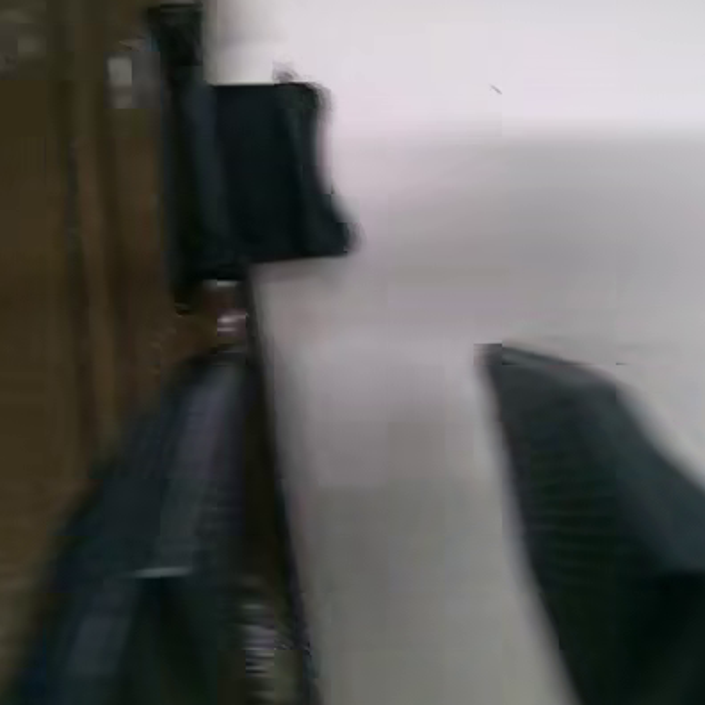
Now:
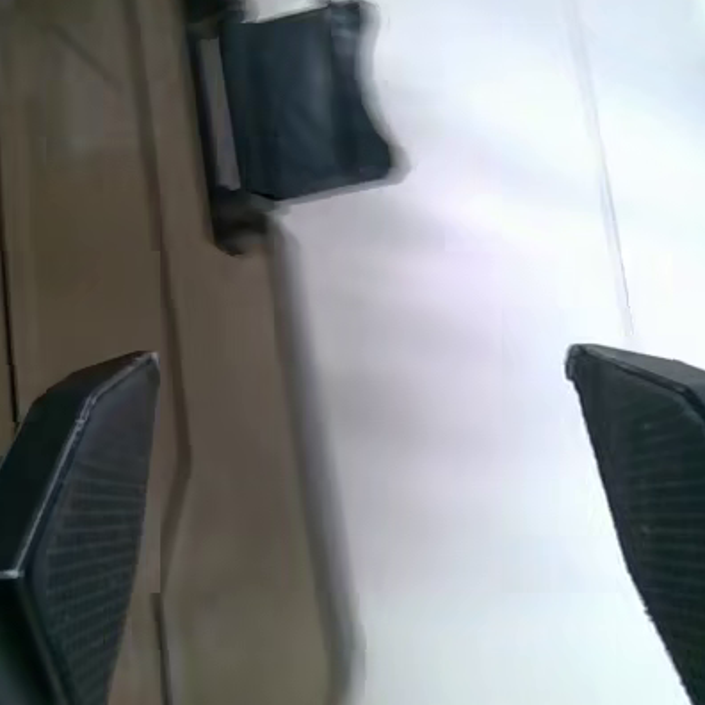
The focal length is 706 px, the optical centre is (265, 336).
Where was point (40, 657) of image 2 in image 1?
on the gripper
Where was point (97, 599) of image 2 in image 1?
on the gripper
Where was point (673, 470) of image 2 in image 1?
on the gripper
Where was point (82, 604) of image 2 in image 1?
on the gripper
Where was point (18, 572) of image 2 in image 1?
on the gripper
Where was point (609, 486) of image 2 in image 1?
on the gripper
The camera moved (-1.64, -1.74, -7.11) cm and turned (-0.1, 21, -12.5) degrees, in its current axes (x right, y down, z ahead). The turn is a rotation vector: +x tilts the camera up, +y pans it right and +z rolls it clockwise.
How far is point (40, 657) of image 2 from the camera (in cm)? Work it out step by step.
Match in image 1: it moves with the camera, so can't triangulate
Depth ≈ 6.2 cm
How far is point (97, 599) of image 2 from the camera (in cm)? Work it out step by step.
Match in image 1: it moves with the camera, so can't triangulate
Depth ≈ 7.3 cm
